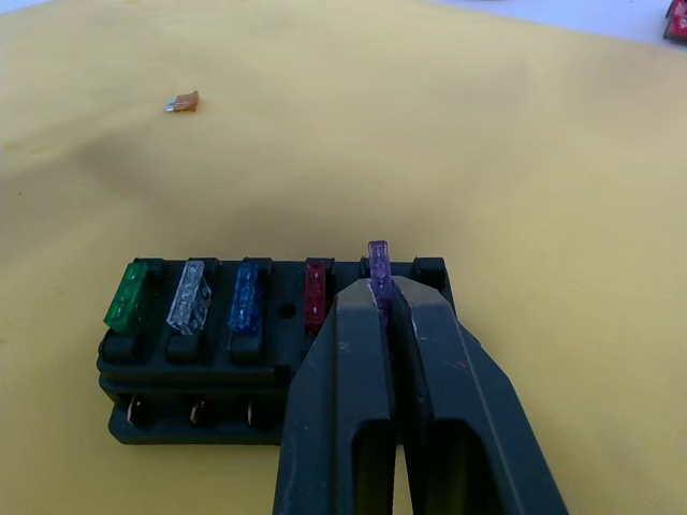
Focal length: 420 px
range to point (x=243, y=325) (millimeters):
113
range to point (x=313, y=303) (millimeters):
121
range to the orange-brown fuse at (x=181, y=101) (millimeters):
252
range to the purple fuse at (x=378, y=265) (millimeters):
102
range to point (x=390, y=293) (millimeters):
91
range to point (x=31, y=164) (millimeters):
215
